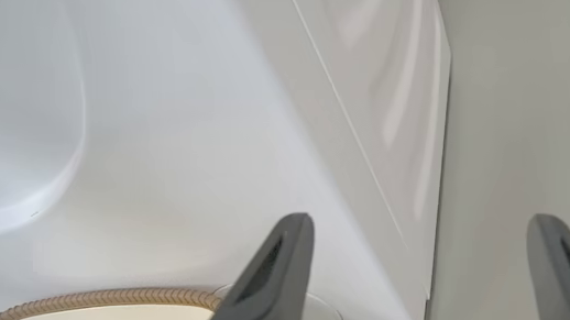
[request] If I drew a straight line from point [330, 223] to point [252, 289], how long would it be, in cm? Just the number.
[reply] 25.6
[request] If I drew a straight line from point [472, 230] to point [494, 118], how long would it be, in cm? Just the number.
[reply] 17.5
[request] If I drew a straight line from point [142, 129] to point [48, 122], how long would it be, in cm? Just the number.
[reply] 7.7
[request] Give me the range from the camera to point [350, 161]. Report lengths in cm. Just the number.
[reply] 34.6
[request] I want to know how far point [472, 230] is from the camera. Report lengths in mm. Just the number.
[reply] 529
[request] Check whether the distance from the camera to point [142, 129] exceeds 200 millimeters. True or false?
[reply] True.
